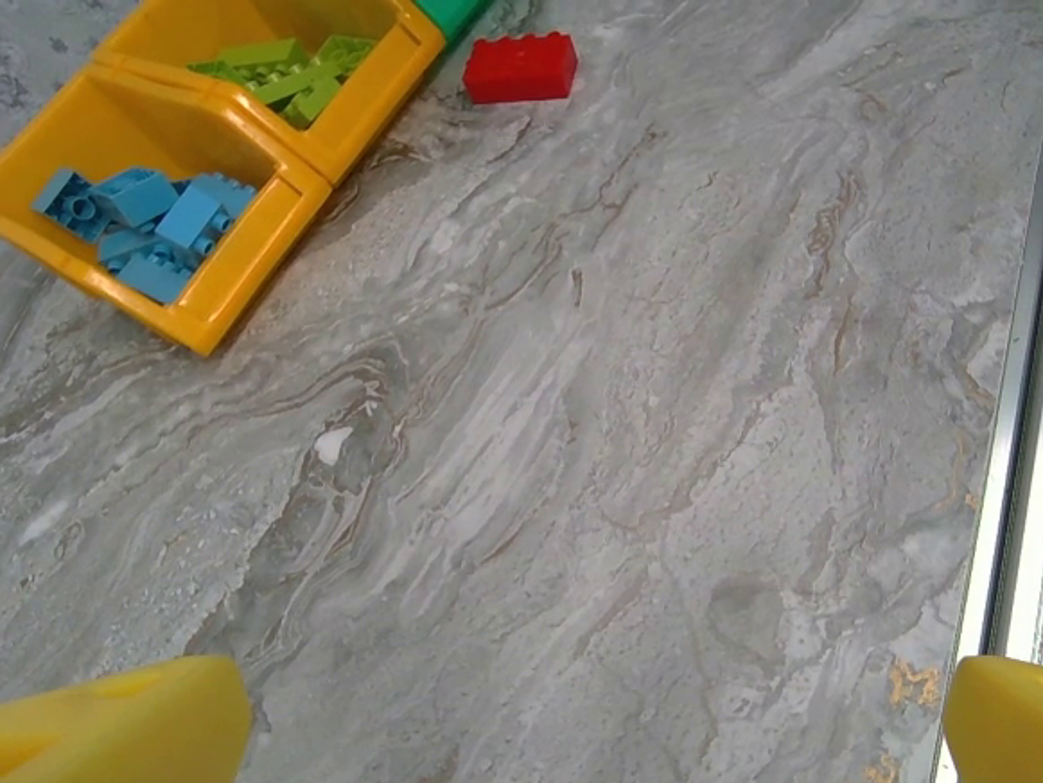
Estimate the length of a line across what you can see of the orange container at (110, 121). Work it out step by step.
True size ~ 12.4 cm
Edge pixels: (81, 287), (223, 98)
Size in pixels = sqrt((223 - 81)**2 + (287 - 98)**2) = 236 px
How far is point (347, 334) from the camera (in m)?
0.387
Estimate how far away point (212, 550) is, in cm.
35.1
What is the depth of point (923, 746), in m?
0.241
